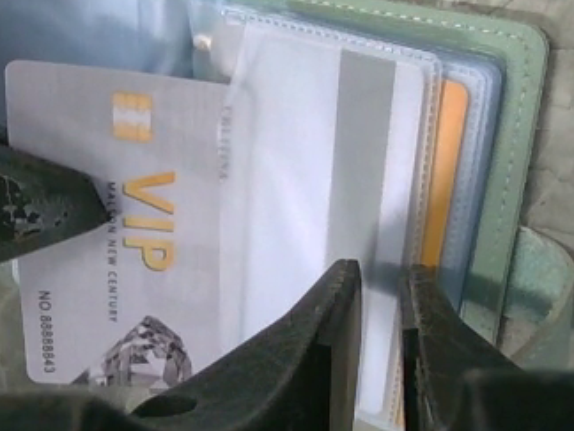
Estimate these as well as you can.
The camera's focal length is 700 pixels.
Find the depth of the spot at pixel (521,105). 0.13 m
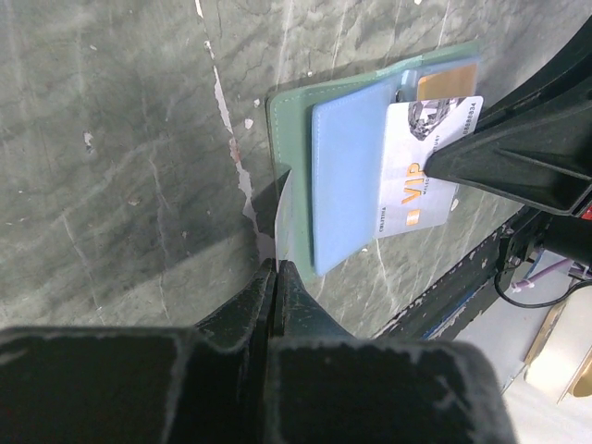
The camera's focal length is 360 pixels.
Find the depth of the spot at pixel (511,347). 0.64 m
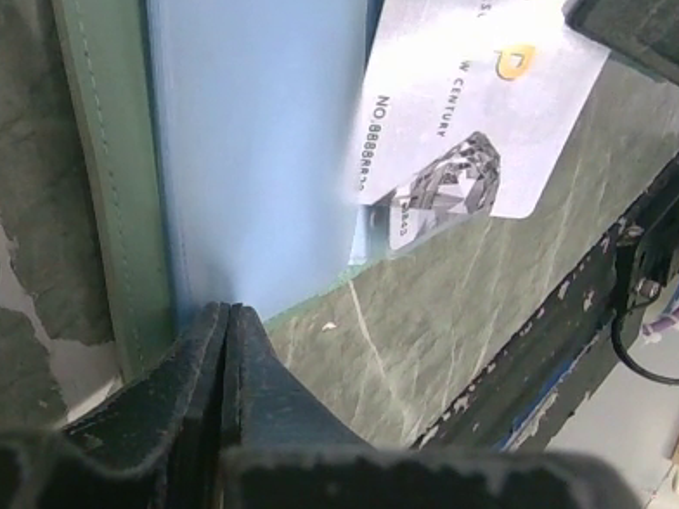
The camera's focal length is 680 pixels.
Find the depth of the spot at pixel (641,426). 0.61 m
